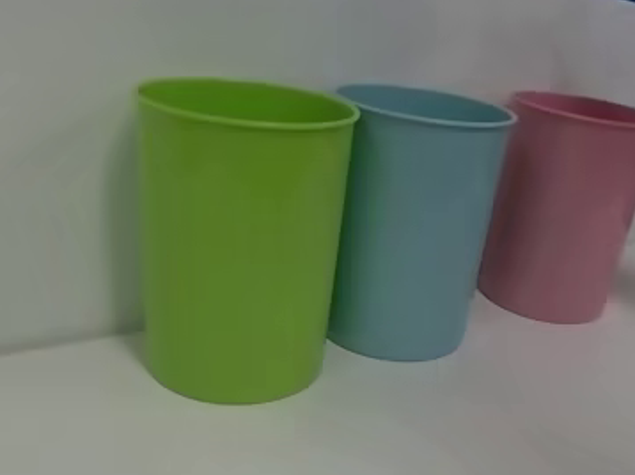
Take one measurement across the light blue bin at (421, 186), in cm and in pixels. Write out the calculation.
Actual size ≈ 24.4 cm
Edges: (397, 358), (429, 91)
Size in pixels = √((429 - 397)² + (358 - 91)²) = 269 px
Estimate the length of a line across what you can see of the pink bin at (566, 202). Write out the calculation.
Actual size ≈ 23.1 cm
Edges: (538, 317), (589, 100)
Size in pixels = √((589 - 538)² + (317 - 100)²) = 223 px
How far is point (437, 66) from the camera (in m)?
0.661
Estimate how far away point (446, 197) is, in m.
0.530
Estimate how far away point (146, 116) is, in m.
0.446
